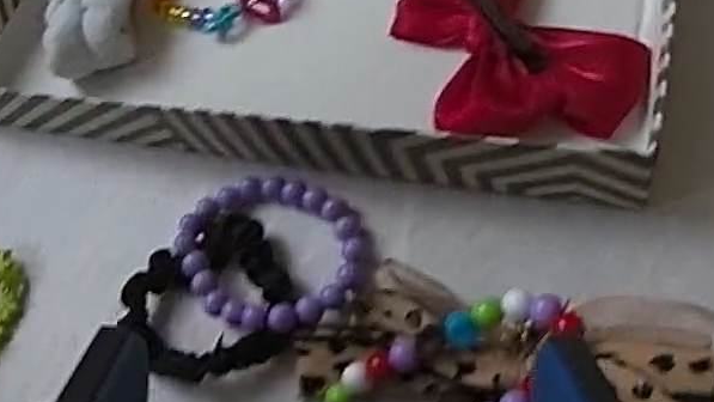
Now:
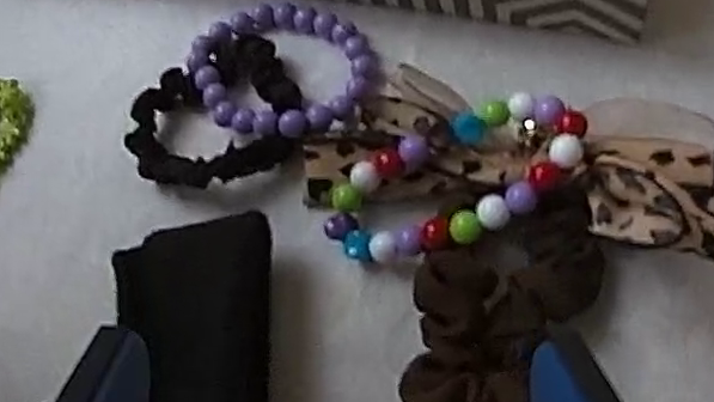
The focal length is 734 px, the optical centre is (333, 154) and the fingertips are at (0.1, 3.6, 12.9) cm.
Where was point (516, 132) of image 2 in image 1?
[511, 333]
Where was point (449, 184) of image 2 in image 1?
[441, 387]
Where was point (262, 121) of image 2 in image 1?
[252, 315]
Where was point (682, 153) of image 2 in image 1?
[682, 358]
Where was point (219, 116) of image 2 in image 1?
[209, 306]
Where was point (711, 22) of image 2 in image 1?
out of view
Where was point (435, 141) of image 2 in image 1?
[427, 345]
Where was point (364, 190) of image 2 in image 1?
[356, 392]
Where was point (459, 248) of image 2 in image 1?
out of view
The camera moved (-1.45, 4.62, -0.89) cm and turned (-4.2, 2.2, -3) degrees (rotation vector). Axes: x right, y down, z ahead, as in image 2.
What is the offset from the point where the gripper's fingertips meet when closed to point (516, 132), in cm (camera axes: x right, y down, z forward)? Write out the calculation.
Same point in image 1: (511, 333)
Lens distortion: small
Without the rotation = (511, 333) rotated by (4.2, -2.2, 3) degrees = (471, 284)
Parallax in y = 284 - 132 = 152 px
Pixels from centre = 284 - 154 = 130 px
Depth = (focal length × move down - pixels from centre × move ahead) / parallax = (734 × 4.62 - 130 × (-0.89)) / 152 = (3391.08 - (-115.7)) / 152 = 3506.78 / 152 = 23.1 cm
Right of the camera = (x - centre x) × depth / focal length = (516 - 333) × 23.1 / 734 = 5.8 cm
Down from the camera = (y - centre y) × depth / focal length = (132 - 154) × 23.1 / 734 = -0.7 cm
From the fingertips = (right, down, depth) - fingertips = (5.8, -0.7, 23.1) - (0.1, 3.6, 12.9) = (5.7, -4.3, 10.2) cm
Would the fingertips close on that exact spot? no
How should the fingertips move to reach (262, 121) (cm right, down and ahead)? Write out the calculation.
Same point in image 1: (252, 315)
Lens distortion: small
Without the rotation = (252, 315) rotated by (4.2, -2.2, 3) degrees = (218, 255)
Parallax in y = 255 - 121 = 134 px
Pixels from centre = 255 - 154 = 101 px
Depth = (focal length × move down - pixels from centre × move ahead) / parallax = (734 × 4.62 - 101 × (-0.89)) / 134 = (3391.08 - (-89.89)) / 134 = 3480.97 / 134 = 26.0 cm
Right of the camera = (x - centre x) × depth / focal length = (262 - 333) × 26.0 / 734 = -2.5 cm
Down from the camera = (y - centre y) × depth / focal length = (121 - 154) × 26.0 / 734 = -1.2 cm
From the fingertips = (right, down, depth) - fingertips = (-2.5, -1.2, 26.0) - (0.1, 3.6, 12.9) = (-2.6, -4.8, 13.1) cm
Would the fingertips close on that exact spot? no
